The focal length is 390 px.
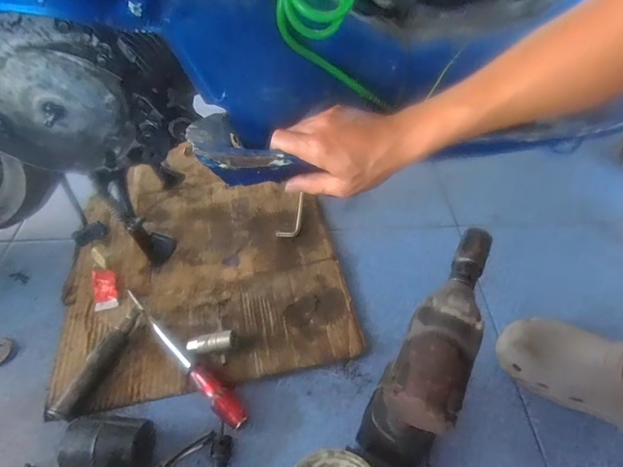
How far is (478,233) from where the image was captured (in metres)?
0.399

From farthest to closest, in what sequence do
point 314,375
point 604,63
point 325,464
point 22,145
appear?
1. point 314,375
2. point 22,145
3. point 325,464
4. point 604,63

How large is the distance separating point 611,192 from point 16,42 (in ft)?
2.756

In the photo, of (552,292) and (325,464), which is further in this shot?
(552,292)

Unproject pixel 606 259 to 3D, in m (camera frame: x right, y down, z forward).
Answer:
(0.492, 0.044, 0.644)

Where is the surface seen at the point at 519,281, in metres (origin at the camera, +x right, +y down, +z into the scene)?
(0.352, 0.081, 0.654)

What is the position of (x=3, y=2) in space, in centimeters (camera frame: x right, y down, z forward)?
(-19.8, -14.9, 25.7)

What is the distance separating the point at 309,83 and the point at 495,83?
190 millimetres

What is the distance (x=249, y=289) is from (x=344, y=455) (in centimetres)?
29.8

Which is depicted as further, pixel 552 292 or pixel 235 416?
pixel 552 292

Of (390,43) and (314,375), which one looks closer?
(390,43)

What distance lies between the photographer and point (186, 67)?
0.374 metres

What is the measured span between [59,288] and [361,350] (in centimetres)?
49.0

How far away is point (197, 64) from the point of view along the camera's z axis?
0.373 metres

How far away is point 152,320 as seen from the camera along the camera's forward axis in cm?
60.2

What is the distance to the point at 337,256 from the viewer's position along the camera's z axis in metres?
0.676

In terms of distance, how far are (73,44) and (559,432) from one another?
72.3 cm

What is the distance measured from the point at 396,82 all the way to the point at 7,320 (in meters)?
0.662

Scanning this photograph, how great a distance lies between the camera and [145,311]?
0.608 m

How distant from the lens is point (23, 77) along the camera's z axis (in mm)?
384

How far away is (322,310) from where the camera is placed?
0.603 meters

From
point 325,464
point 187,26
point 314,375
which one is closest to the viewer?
point 187,26

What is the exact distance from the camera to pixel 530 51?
1.059 ft
